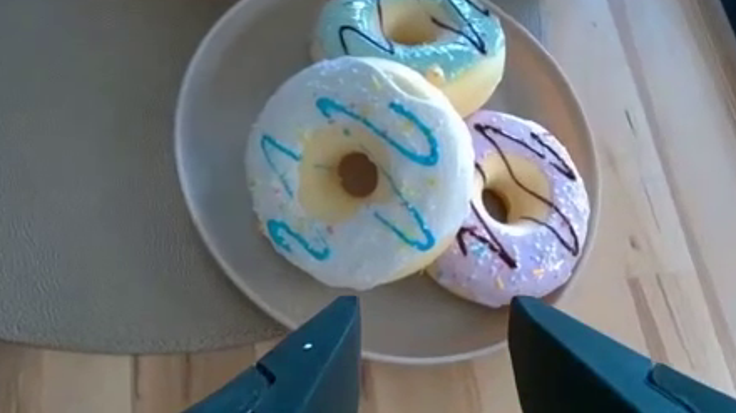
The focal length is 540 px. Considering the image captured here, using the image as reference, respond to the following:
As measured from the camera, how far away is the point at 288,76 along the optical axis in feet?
0.81

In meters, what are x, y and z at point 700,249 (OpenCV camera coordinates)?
(0.177, 0.023, 0.279)

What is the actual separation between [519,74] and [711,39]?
17.1cm

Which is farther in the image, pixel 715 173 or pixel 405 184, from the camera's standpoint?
pixel 715 173

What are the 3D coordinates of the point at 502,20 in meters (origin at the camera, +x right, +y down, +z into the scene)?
(0.068, -0.093, 0.272)

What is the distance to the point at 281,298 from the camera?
20.1 cm

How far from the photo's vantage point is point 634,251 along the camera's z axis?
268 mm

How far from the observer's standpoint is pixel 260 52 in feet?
0.80

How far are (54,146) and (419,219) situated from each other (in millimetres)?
148

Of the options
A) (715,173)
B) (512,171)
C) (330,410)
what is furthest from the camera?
(715,173)

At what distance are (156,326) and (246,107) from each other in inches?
3.80

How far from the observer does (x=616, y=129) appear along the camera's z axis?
29.5 centimetres

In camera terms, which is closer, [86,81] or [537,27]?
[86,81]

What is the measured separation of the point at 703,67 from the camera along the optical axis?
332mm

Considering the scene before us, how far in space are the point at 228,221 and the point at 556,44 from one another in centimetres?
21.1

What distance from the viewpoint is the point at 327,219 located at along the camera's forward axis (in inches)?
7.62

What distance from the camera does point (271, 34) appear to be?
24.7 centimetres

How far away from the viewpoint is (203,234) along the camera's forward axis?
20.0cm

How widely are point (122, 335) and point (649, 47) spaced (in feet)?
1.06

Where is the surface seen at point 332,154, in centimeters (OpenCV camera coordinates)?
(-1.3, -1.8, 19.4)

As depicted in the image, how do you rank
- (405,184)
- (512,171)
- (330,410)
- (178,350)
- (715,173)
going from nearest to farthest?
(330,410)
(405,184)
(178,350)
(512,171)
(715,173)

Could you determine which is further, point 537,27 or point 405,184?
point 537,27

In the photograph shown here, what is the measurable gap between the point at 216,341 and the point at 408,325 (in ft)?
0.24
